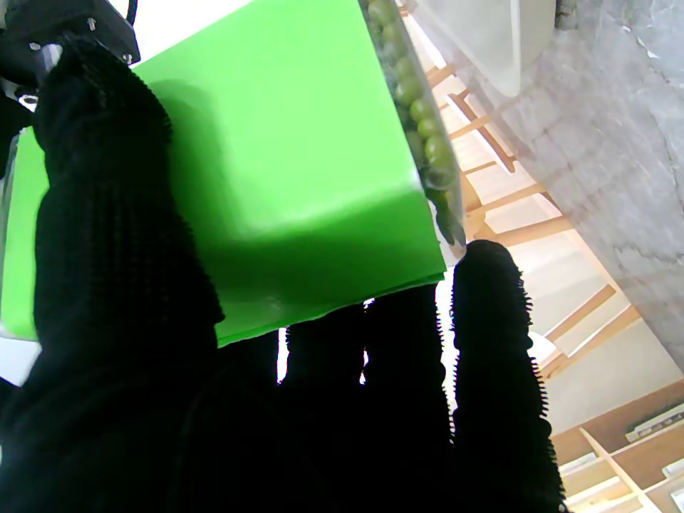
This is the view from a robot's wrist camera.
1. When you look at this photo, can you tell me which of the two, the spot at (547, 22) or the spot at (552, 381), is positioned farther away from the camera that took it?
the spot at (552, 381)
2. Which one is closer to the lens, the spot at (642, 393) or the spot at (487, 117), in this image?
the spot at (642, 393)
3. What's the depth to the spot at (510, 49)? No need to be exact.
30 cm
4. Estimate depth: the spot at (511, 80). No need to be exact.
30 cm
